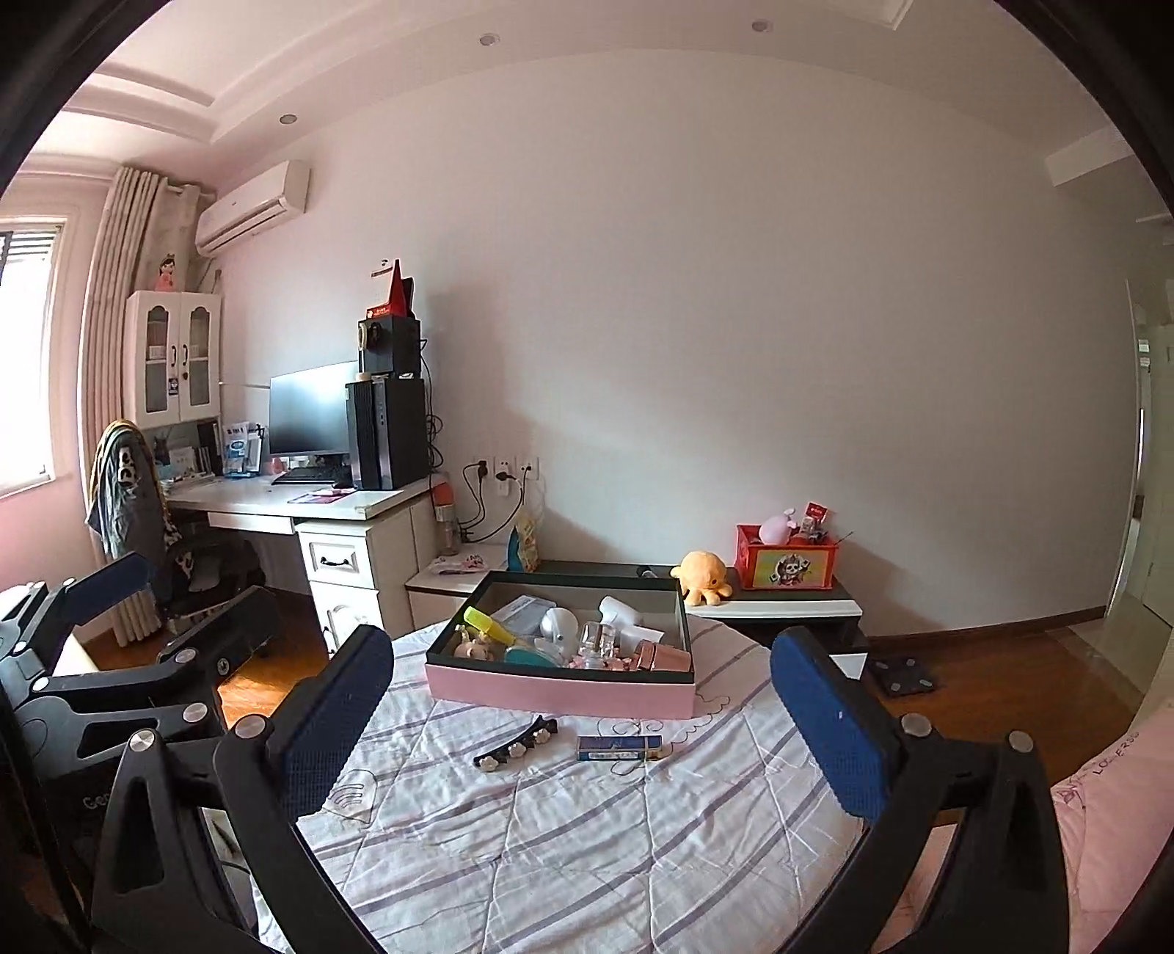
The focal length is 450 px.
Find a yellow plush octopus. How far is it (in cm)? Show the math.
Pixel: (698, 574)
Edge pixels: (689, 552), (715, 604)
Apparent size = sqrt((715 - 689)^2 + (604 - 552)^2) = 58 px
Physical size: about 18.1 cm
Distance from the camera = focal length * physical size / apparent size = 450 * 18.1 / 58 = 140.4 cm
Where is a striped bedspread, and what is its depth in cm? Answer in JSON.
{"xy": [711, 846], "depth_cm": 25.6}
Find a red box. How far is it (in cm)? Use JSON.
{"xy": [797, 564], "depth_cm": 135.7}
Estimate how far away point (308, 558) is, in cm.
127.2
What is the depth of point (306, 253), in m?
1.622
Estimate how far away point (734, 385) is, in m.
1.480
